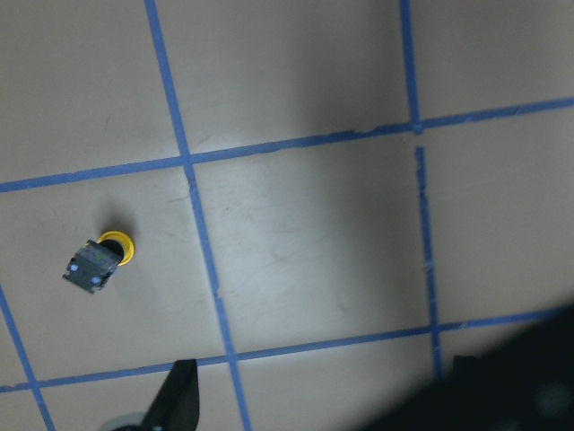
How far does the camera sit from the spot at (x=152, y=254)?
Looks like 43.0 cm.
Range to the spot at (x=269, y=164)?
Its depth is about 40.9 cm.
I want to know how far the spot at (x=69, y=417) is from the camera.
Its depth is about 48.3 cm.
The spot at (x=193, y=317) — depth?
Roughly 45.2 cm.
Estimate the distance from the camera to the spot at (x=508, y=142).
41.2 cm, roughly.
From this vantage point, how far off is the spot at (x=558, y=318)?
It's roughly 46.9 cm from the lens.
